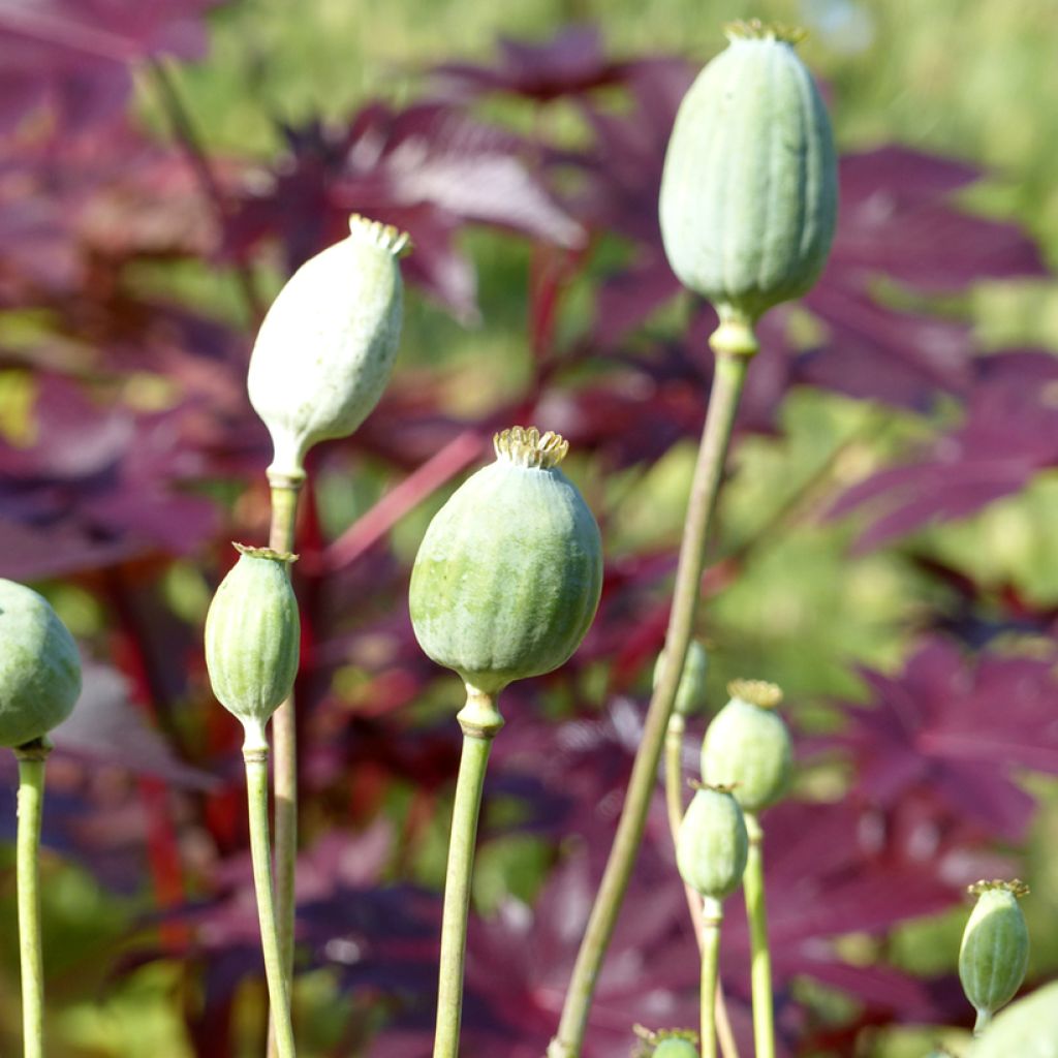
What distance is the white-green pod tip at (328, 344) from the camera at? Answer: approximately 47.1 centimeters
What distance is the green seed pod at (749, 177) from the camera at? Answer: approximately 46.0 centimeters
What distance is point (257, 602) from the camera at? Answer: approximately 43.9 centimeters
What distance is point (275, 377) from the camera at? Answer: approximately 47.5 centimeters
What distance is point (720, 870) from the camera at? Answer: approximately 46.9 centimeters
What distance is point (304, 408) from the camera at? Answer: approximately 47.6 centimeters
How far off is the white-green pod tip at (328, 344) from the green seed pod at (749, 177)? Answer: approximately 9.0 centimeters
